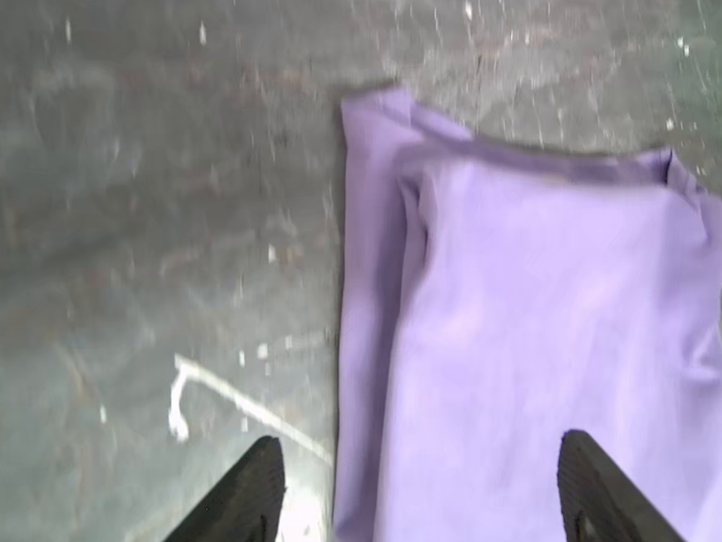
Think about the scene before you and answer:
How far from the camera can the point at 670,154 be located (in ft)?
0.745

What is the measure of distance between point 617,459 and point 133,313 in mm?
204

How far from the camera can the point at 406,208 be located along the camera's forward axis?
6.65 inches

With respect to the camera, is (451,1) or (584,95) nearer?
(451,1)

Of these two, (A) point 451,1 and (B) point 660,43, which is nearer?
(A) point 451,1

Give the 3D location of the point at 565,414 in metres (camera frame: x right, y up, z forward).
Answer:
(0.089, -0.058, 0.175)

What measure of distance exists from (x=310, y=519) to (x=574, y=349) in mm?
127

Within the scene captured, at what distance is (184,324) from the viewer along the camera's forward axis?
0.163m

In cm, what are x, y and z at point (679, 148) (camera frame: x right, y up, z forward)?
(20.5, 7.3, 23.5)

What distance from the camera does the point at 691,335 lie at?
0.191m

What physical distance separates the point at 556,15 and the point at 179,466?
26.0 cm

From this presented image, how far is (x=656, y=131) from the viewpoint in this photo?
22.8cm

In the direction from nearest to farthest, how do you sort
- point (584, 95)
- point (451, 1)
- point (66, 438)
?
point (66, 438)
point (451, 1)
point (584, 95)

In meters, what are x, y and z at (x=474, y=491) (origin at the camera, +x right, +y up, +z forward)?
(0.045, -0.080, 0.166)

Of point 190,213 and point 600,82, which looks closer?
point 190,213

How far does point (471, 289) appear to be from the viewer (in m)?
0.161

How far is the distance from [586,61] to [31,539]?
30.0 cm

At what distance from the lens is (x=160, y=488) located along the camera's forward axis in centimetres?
16.3

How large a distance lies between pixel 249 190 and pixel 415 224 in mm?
65

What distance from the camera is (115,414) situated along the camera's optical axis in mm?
158

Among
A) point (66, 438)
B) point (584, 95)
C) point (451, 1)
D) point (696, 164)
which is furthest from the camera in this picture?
point (696, 164)

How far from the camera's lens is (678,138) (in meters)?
0.234

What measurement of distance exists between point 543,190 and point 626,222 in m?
0.049
